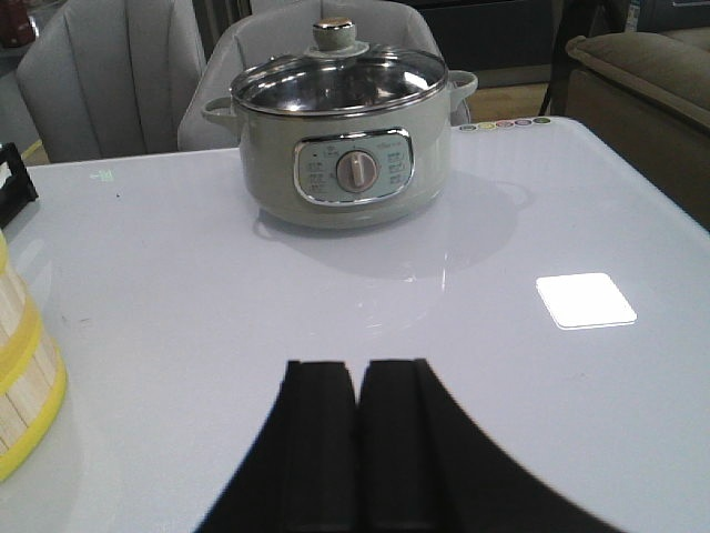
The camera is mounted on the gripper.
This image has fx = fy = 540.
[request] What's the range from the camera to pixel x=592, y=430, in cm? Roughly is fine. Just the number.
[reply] 37
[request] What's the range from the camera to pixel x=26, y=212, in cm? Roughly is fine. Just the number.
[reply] 71
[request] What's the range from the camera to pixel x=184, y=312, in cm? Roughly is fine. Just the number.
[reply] 51
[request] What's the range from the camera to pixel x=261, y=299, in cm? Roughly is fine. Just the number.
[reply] 52
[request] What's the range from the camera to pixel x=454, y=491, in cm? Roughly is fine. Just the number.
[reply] 8
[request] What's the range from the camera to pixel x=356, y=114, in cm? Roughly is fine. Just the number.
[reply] 51
